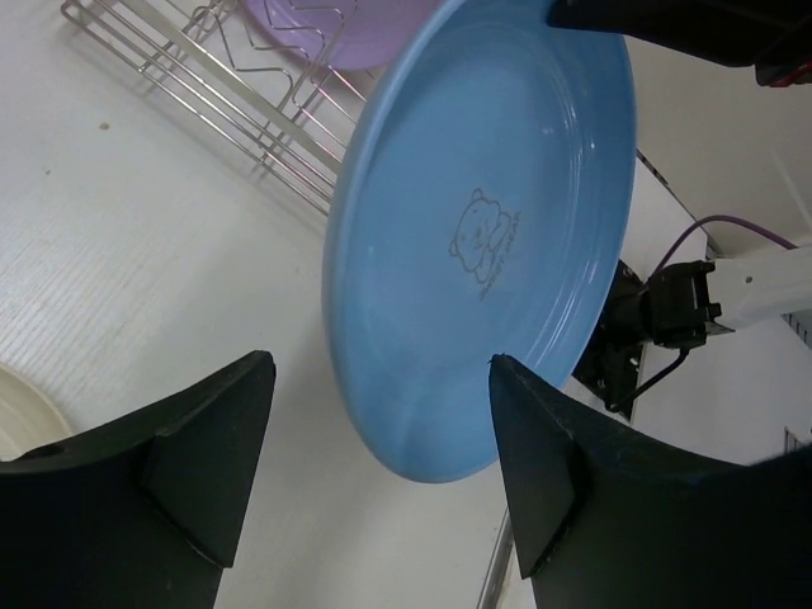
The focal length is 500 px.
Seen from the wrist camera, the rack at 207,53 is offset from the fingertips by 12.0cm to the left.
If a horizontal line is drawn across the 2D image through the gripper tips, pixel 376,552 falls below it.
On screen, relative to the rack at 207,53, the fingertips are lower.
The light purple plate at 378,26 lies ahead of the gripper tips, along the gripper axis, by 38.5cm.
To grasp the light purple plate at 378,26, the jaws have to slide left.
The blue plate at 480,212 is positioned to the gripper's right.
